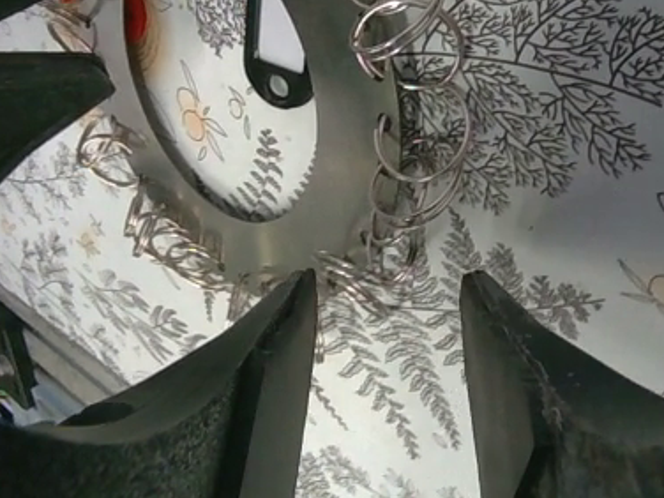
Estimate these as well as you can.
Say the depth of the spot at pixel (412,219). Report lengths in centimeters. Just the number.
17.1
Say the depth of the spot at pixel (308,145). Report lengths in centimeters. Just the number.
18.8
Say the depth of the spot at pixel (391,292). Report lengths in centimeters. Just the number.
18.7
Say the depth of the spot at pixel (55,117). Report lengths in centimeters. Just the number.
18.2
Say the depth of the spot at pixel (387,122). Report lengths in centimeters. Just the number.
15.6
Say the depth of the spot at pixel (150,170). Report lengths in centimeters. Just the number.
24.6
